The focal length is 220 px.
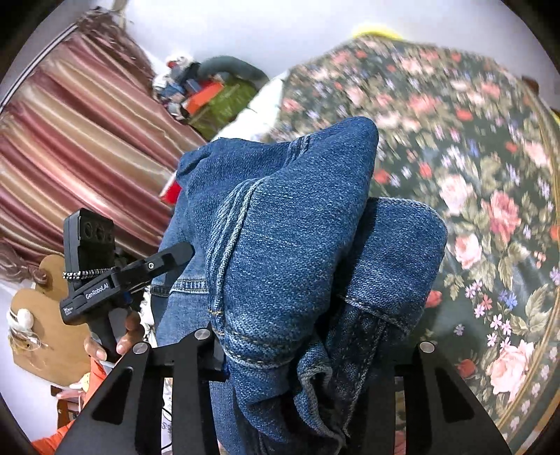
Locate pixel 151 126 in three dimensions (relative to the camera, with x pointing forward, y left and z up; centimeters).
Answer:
(137.1, 108.7, 90.5)

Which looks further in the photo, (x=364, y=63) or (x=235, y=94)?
(x=235, y=94)

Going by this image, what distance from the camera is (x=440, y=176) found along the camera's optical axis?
0.652 feet

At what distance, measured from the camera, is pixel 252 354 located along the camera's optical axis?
55 mm

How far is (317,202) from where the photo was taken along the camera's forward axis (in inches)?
2.60

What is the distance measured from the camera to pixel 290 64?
1160mm

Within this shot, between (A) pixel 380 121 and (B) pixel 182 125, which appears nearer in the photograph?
(A) pixel 380 121

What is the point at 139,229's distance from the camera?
1467 millimetres

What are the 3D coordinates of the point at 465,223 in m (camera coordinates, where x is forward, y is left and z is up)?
(0.172, -0.199, 0.013)

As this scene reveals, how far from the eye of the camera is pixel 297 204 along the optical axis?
0.067 meters

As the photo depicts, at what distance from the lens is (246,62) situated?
3.974 feet

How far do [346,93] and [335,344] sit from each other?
51.3cm

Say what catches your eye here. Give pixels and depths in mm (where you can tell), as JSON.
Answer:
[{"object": "striped curtain", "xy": [70, 139]}, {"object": "floral bed cover", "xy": [472, 174]}, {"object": "jeans", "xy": [298, 245], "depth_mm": 63}]

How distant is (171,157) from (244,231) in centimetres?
189.8

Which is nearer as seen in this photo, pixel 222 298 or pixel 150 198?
pixel 222 298

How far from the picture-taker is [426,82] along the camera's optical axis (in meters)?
0.296

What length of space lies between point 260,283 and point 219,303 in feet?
0.054

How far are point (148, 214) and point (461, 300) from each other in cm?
183.3
